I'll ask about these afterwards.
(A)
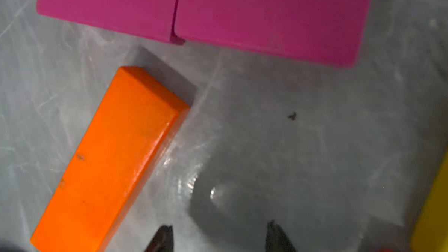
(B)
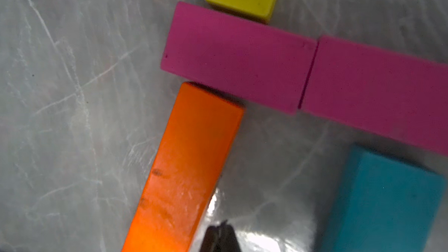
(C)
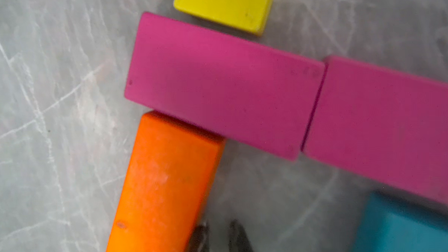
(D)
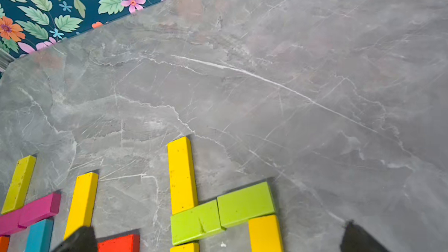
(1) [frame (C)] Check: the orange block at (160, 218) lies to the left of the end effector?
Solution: Yes.
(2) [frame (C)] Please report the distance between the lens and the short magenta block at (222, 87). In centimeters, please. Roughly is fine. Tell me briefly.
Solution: 8 centimeters from the camera.
